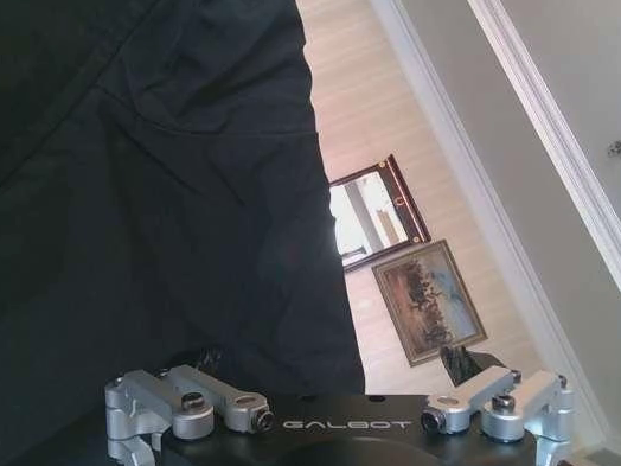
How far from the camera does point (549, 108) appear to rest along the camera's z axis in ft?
8.866

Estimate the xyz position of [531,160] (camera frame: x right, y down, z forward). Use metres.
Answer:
(1.391, -0.455, 2.927)

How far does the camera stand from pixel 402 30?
402.9 centimetres

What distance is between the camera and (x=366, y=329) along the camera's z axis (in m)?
3.558

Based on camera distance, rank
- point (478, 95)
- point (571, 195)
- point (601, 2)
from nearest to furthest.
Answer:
point (601, 2), point (571, 195), point (478, 95)

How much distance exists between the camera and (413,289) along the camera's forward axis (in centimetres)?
357.9

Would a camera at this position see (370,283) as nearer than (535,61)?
No

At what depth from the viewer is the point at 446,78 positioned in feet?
12.136

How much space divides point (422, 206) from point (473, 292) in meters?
0.773

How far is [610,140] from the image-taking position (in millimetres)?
2360

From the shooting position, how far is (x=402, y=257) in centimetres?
363.2

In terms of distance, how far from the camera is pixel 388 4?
13.431ft

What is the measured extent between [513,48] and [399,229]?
146.5 cm

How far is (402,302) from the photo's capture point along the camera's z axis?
3.569 meters

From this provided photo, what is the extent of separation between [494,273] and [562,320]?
57.5 cm

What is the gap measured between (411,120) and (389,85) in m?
0.361

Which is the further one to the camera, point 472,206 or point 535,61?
point 472,206

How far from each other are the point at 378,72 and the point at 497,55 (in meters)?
1.300

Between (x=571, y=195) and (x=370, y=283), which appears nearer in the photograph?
(x=571, y=195)

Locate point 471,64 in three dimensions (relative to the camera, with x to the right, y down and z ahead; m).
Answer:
(1.106, -1.159, 3.220)

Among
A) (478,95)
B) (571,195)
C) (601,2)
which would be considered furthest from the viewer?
(478,95)

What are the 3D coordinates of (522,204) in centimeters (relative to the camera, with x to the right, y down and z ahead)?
(150.1, -20.1, 329.3)

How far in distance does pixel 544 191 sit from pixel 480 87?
2.784 ft
